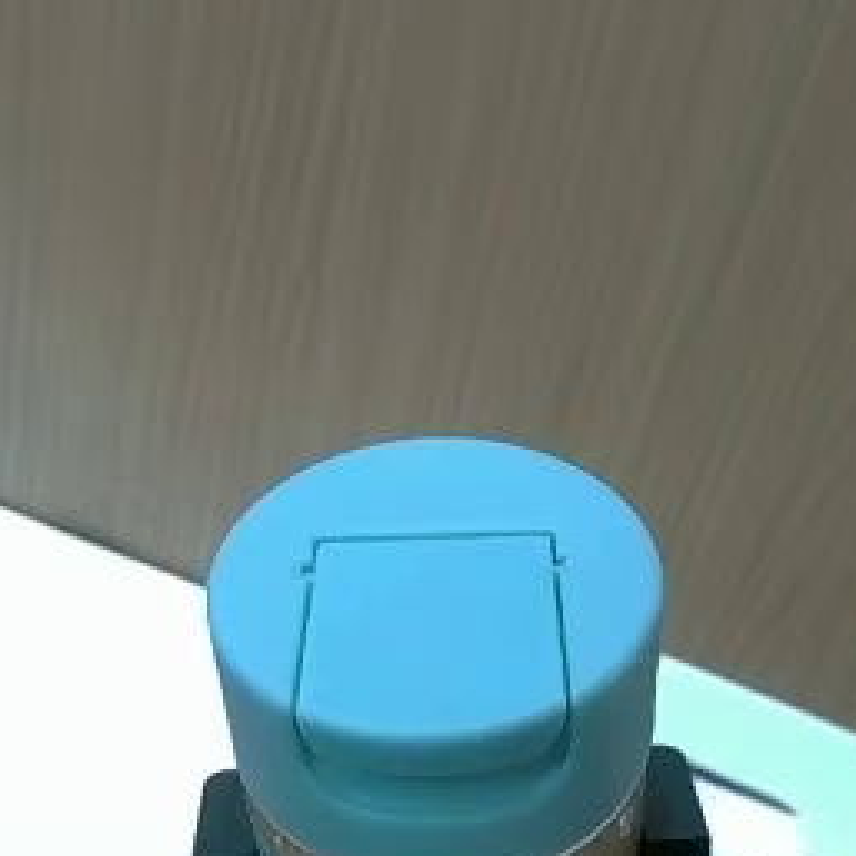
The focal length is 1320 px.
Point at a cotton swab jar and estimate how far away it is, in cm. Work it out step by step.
Location: (434, 611)
Edge pixels: (241, 773), (646, 746)
Apparent size = sqrt((646 - 241)^2 + (773 - 746)^2) = 406 px
True size ≈ 3.9 cm
Distance from the camera = focal length * true size / apparent size = 1320 * 3.9 / 406 = 12.7 cm
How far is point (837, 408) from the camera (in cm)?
42.3
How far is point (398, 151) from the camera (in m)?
0.431
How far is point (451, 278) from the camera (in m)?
0.446
